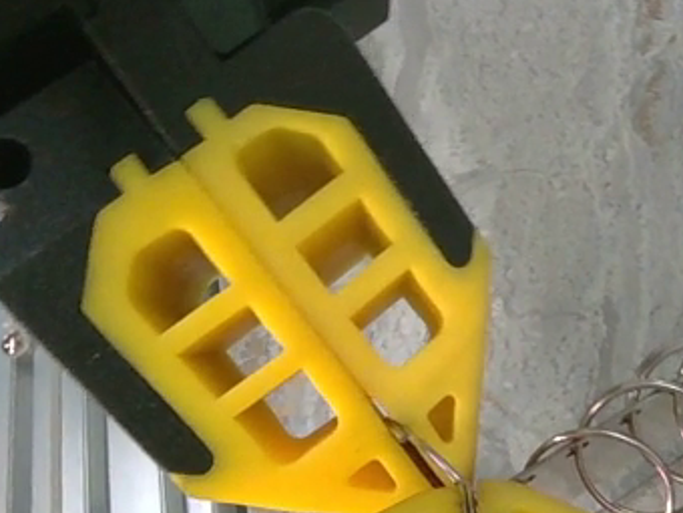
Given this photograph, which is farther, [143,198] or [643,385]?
[643,385]

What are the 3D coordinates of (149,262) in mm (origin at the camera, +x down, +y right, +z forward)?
(1, -23, 99)

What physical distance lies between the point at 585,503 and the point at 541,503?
0.499 feet

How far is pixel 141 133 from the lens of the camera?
97 millimetres

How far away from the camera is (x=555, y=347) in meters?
0.242

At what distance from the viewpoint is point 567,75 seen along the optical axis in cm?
28.3

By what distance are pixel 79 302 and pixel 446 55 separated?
0.789 feet

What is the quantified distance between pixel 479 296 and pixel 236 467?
3.8cm

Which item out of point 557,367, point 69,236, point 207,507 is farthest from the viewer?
point 207,507

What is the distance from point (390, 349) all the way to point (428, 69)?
11.5 centimetres

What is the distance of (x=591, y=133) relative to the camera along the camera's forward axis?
268 millimetres

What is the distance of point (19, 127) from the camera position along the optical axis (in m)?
0.097

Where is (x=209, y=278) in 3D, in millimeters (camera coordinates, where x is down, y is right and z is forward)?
(3, -18, 111)

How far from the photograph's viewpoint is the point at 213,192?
0.318 feet

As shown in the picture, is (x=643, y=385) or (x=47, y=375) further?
(x=47, y=375)

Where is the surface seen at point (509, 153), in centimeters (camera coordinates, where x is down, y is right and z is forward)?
(-3.7, 6.1, 27.9)

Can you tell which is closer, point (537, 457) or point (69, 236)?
point (69, 236)

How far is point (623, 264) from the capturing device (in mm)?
244

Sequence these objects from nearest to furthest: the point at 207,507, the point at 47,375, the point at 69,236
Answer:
the point at 69,236 < the point at 207,507 < the point at 47,375

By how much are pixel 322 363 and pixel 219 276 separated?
1.8 centimetres

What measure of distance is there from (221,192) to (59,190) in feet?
0.059

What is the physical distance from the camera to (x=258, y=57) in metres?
0.096

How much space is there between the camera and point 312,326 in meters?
0.102
